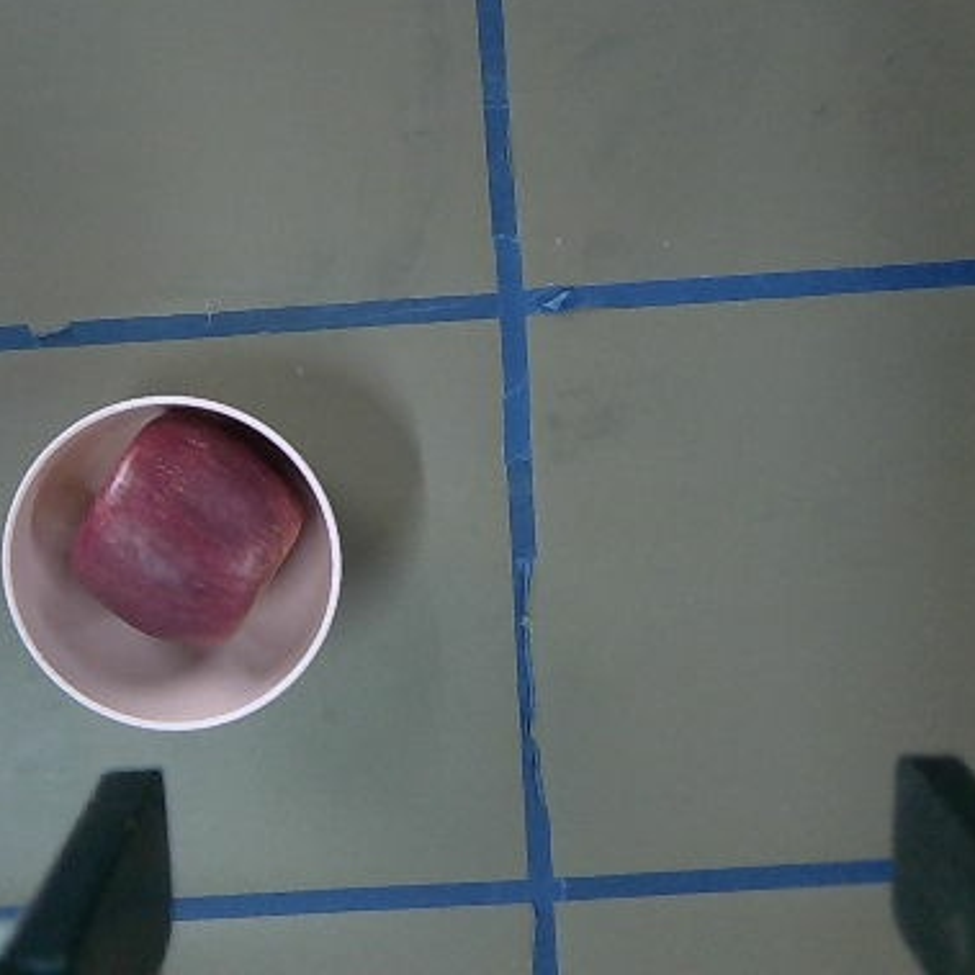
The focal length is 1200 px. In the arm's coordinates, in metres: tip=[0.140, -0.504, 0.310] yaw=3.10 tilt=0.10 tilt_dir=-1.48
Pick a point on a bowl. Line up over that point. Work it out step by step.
Bowl: at (129, 677)
Where the gripper would land: (484, 503)
Offset right in the picture ≈ -0.133 m
Offset up in the picture ≈ -0.059 m
Picture right, in the arm's axes = (cos(yaw), sin(yaw)) = (cos(3.10), sin(3.10)) = (-0.999, 0.042)
Picture up, in the arm's axes = (-sin(yaw), cos(yaw)) = (-0.042, -0.999)
Move = offset right × picture right + offset up × picture up = -0.133 × (-0.999, 0.042) + (-0.059) × (-0.042, -0.999) = (0.135, 0.053) m
New position = tip + move = (0.140, -0.504) + (0.135, 0.053) = (0.275, -0.451) m
Length of the move = √(0.135² + 0.053²) = 0.145 m
Lined up before the move (within 0.02 m)? 0.145 ≥ 0.02, so no
